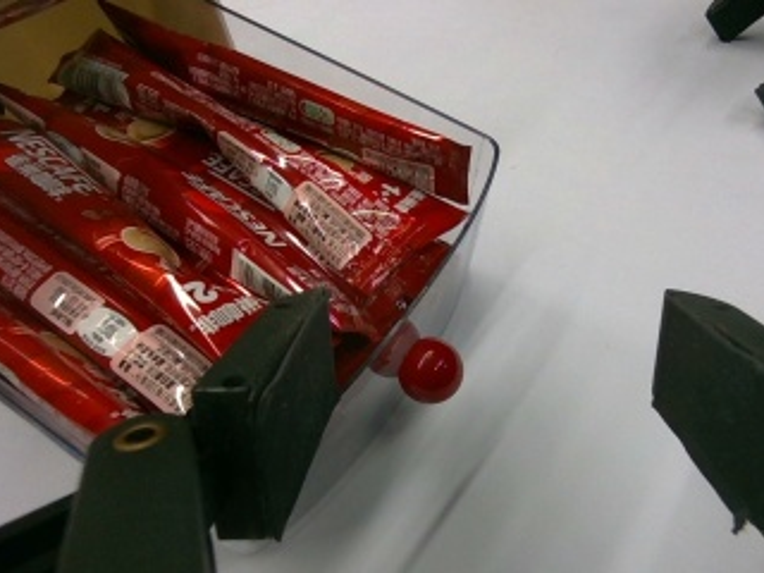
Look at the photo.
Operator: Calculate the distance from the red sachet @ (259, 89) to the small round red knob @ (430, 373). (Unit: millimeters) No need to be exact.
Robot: Measured point to point, the red sachet @ (259, 89) and the small round red knob @ (430, 373) are 109 mm apart.
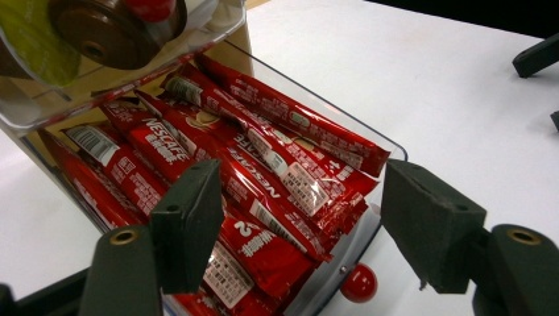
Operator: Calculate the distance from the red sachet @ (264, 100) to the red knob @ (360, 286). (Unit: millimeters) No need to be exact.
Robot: Measured point to point, the red sachet @ (264, 100) and the red knob @ (360, 286) are 112 mm apart.
